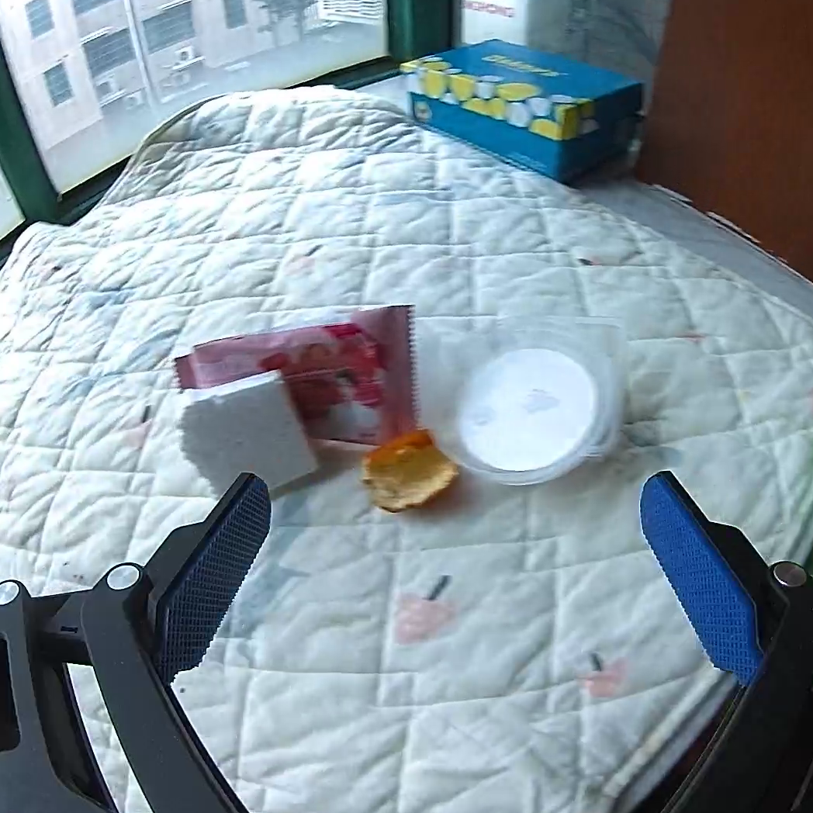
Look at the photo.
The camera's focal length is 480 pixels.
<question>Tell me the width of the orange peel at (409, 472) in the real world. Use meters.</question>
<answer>0.042 meters</answer>
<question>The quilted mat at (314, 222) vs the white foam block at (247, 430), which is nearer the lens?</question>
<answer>the white foam block</answer>
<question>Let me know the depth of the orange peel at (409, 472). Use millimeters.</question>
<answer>226 millimeters</answer>
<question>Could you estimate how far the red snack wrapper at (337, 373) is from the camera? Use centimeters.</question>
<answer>23.5 centimeters</answer>
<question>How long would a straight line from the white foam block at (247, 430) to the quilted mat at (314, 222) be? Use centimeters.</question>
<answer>23.3 centimeters</answer>
